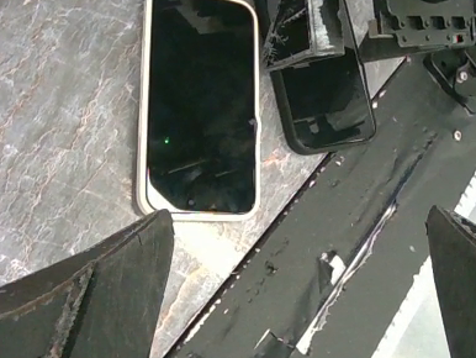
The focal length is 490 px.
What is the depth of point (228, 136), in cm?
30.8
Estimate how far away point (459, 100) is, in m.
0.426
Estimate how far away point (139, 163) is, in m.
0.278
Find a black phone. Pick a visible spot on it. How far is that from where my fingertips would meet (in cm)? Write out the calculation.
Where the fingertips would meet: pixel (300, 221), depth ~ 14.9 cm
Black phone: pixel (197, 162), depth ~ 29.5 cm
Forward = object depth - fingertip depth = 29.5 - 14.9 = 14.6 cm
Right of the fingertips ~ -6.4 cm
Down from the fingertips ~ -1.8 cm
Straight-line distance = sqrt(forward**2 + right**2 + down**2) = sqrt(14.6**2 + (-6.4)**2 + (-1.8)**2) = 16.0 cm
